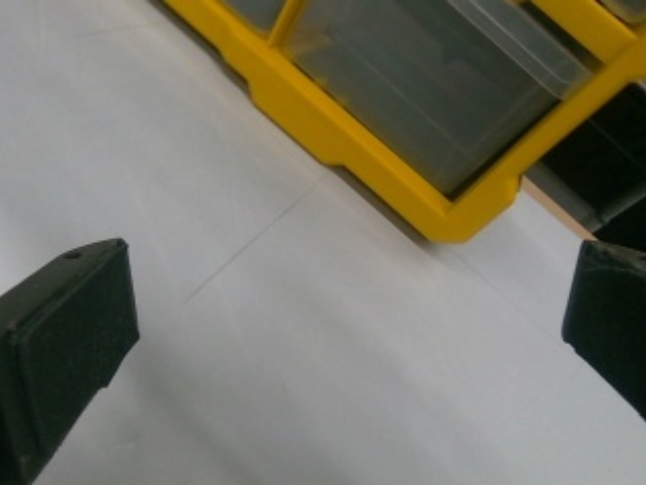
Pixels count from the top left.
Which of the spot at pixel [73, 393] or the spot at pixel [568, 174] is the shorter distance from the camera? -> The spot at pixel [73, 393]
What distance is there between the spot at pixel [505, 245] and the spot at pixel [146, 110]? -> About 221 mm
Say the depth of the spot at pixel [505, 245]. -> About 280 mm
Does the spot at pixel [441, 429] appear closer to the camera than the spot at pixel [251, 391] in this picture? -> No
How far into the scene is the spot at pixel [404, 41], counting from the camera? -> About 191 mm
